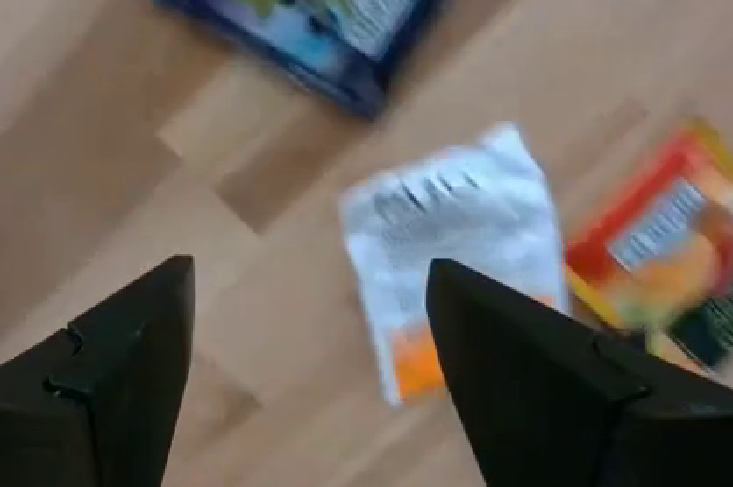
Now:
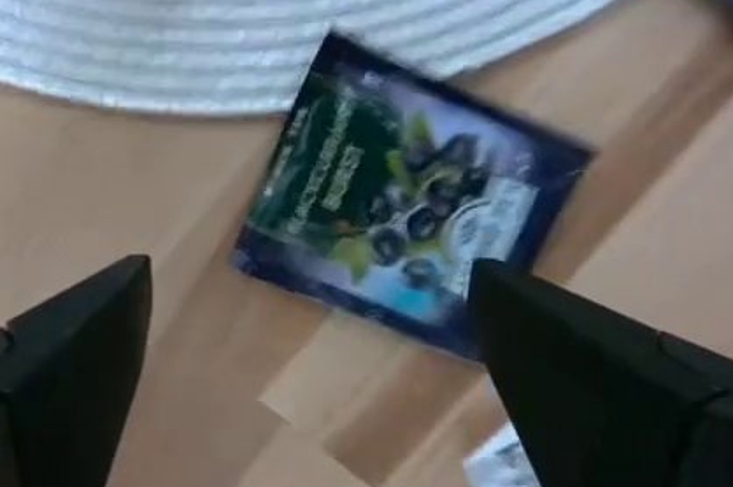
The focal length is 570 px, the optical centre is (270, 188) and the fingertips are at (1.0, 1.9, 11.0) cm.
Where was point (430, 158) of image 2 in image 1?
out of view
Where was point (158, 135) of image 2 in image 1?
out of view
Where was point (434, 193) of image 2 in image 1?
out of view
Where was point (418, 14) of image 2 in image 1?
out of view
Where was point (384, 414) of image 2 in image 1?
[273, 161]
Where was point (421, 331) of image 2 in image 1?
[317, 82]
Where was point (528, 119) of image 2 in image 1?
out of view
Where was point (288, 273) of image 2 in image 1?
[196, 5]
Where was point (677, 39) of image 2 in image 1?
out of view
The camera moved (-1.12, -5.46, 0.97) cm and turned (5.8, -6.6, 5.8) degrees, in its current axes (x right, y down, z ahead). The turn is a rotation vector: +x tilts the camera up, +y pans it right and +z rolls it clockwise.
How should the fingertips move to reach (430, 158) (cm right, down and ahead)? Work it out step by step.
Match in image 1: out of view, so can't triangulate
Estimated depth ≈ 14.5 cm
Right of the camera = (x - centre x) · depth / focal length = (430 - 270) · 14.5 / 570 = 4.1 cm
Down from the camera = (y - centre y) · depth / focal length = (158 - 188) · 14.5 / 570 = -0.8 cm
Offset = (right, down, depth) - fingertips = (4.1, -0.8, 14.5) - (1.0, 1.9, 11.0) = (3.1, -2.7, 3.5) cm
Between the fingers? no
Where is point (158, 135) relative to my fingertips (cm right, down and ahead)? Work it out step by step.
Match in image 1: out of view, so can't triangulate
Estimated depth ≈ 14.5 cm
Right of the camera = (x - centre x) · depth / focal length = (158 - 270) · 14.5 / 570 = -2.8 cm
Down from the camera = (y - centre y) · depth / focal length = (135 - 188) · 14.5 / 570 = -1.3 cm
Offset = (right, down, depth) - fingertips = (-2.8, -1.3, 14.5) - (1.0, 1.9, 11.0) = (-3.8, -3.2, 3.5) cm
Between the fingers? no
